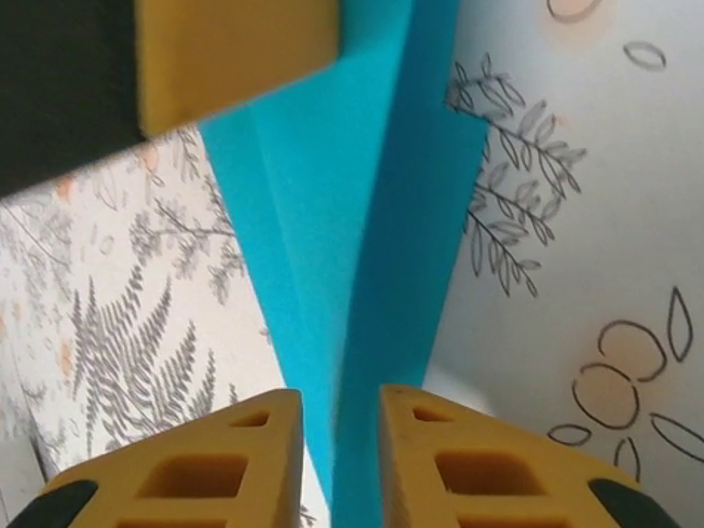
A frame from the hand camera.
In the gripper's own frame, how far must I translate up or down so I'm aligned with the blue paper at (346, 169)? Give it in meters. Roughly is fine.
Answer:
up 0.03
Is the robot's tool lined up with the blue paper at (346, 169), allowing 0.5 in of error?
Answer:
no
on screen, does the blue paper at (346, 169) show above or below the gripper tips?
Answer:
above
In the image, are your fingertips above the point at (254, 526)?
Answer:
yes
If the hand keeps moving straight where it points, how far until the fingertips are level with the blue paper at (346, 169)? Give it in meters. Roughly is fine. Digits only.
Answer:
0.03
